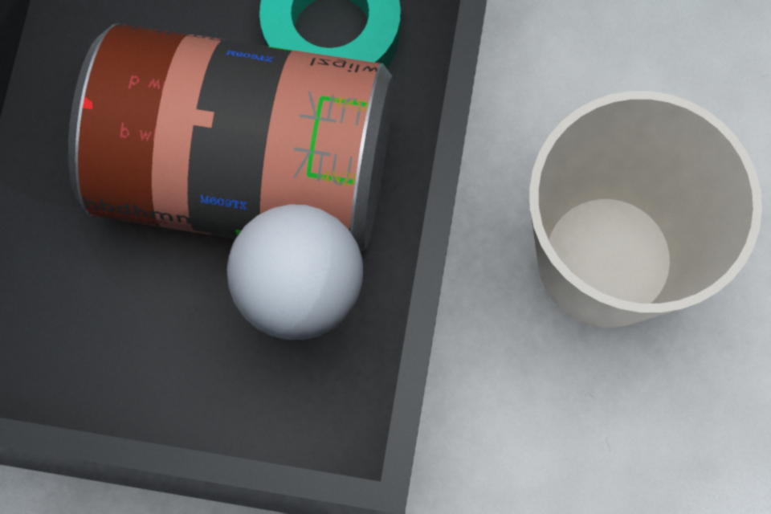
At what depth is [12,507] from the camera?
1.630 ft

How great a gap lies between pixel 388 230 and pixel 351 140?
0.08 m

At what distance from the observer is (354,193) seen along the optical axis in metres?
0.46

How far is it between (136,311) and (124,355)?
0.02 meters

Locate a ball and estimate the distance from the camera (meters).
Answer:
[295,272], 0.426 meters

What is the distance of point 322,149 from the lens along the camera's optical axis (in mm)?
453

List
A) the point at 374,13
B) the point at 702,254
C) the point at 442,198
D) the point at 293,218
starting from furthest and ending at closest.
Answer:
the point at 374,13, the point at 702,254, the point at 293,218, the point at 442,198

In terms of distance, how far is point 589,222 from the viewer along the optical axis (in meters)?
0.52

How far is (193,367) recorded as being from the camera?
0.51 metres

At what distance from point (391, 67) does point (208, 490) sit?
202 mm

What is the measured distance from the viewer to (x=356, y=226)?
46.4cm

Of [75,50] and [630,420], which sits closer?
[630,420]

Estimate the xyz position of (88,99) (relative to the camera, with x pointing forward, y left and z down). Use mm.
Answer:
(457, 105, -56)

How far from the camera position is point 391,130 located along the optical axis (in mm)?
531

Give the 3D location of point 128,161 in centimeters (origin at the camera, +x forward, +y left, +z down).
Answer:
(46.0, 9.2, -3.4)

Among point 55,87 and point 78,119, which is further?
point 55,87

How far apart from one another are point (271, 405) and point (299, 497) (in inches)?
4.90

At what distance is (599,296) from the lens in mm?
430
